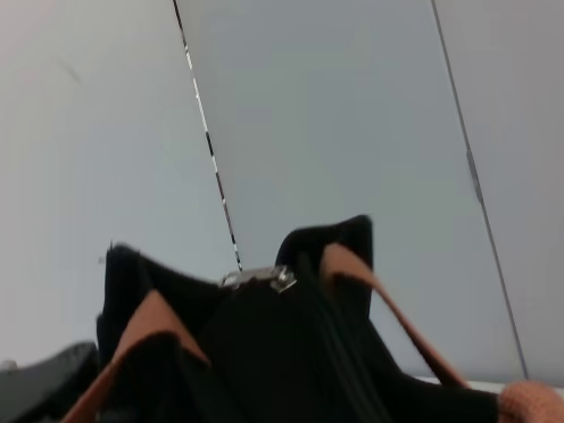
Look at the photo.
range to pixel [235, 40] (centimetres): 70.8
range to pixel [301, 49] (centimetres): 64.0
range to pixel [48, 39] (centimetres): 69.7
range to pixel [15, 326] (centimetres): 67.1
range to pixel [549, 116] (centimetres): 48.2
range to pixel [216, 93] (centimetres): 76.3
